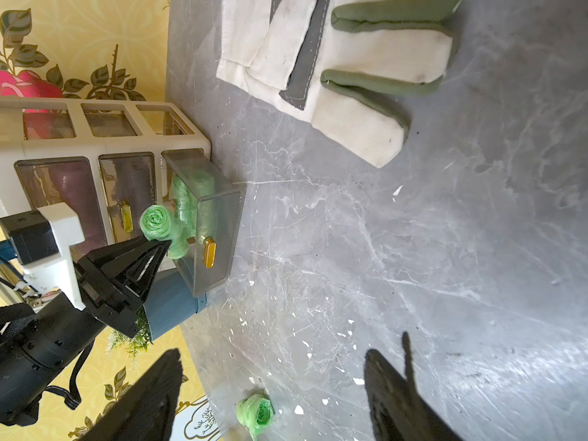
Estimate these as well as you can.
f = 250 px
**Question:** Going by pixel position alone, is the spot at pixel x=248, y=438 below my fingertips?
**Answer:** yes

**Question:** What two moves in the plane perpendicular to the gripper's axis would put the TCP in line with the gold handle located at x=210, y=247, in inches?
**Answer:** left: 3.1 in / down: 3.7 in

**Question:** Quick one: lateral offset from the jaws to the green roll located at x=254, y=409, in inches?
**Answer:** left: 0.8 in

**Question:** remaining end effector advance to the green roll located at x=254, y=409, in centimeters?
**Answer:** 17.7 cm

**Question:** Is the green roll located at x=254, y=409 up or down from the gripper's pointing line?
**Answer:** down

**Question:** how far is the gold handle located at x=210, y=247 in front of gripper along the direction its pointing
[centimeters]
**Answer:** 22.7 cm

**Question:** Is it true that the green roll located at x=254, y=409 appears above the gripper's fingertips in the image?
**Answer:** no

